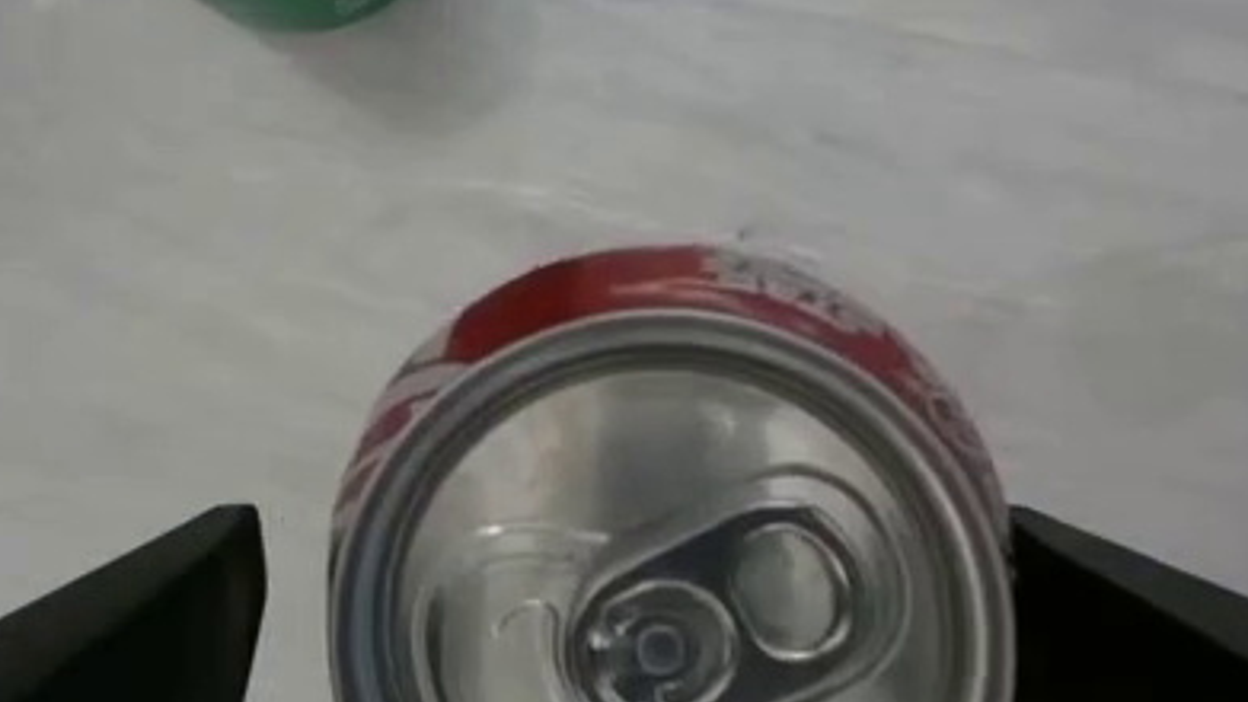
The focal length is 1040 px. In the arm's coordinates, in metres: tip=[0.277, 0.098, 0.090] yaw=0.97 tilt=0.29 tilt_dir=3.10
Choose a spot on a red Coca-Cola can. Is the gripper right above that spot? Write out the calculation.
Red Coca-Cola can: at (671, 630)
Spot straight below the gripper: (636, 563)
Offset right in the picture ≈ 0.004 m
Offset up in the picture ≈ 0.001 m
Picture right, in the arm's axes = (cos(yaw), sin(yaw)) = (cos(0.97), sin(0.97)) = (0.565, 0.825)
Picture up, in the arm's axes = (-sin(yaw), cos(yaw)) = (-0.825, 0.565)
Move = offset right × picture right + offset up × picture up = 0.004 × (0.565, 0.825) + 0.001 × (-0.825, 0.565) = (0.001, 0.004) m
Goal = tip + move = (0.277, 0.098) + (0.001, 0.004) = (0.278, 0.102) m
Length of the move = √(0.001² + 0.004²) = 0.004 m
Lined up (within 0.02 m)? 0.004 < 0.02, so yes
